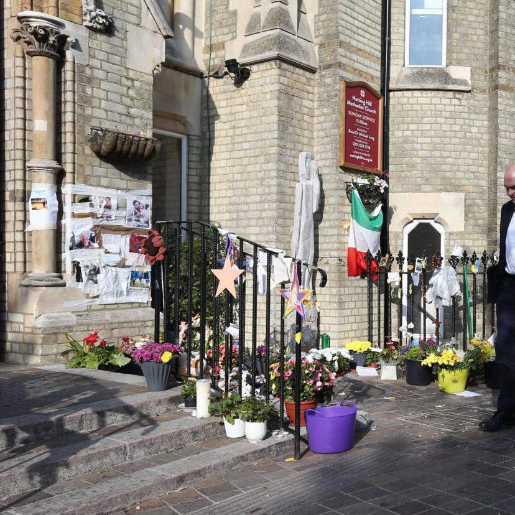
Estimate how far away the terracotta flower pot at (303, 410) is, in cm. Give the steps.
Endpoints: (284, 406), (316, 406)
Physical size ≈ 28.3 cm
Apparent size = 316 − 284 = 32 px
Focal length ≈ 660 px
Depth = focal length × physical size / apparent size = 660 × 28.3 / 32 = 583.7 cm
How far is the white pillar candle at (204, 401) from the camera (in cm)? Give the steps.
Endpoints: (203, 378), (203, 418)
Physical size ≈ 32.6 cm
Apparent size = 418 − 378 = 40 px
Depth = focal length × physical size / apparent size = 660 × 32.6 / 40 = 537.9 cm
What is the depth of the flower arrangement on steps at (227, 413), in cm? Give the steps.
Endpoints: (228, 392), (228, 437)
Physical size ≈ 35.8 cm
Apparent size = 437 − 392 = 45 px
Depth = focal length × physical size / apparent size = 660 × 35.8 / 45 = 525.1 cm
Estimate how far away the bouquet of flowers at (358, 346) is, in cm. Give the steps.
Endpoints: (344, 346), (372, 346)
Physical size ≈ 38.3 cm
Apparent size = 372 − 344 = 28 px
Depth = focal length × physical size / apparent size = 660 × 38.3 / 28 = 902.8 cm
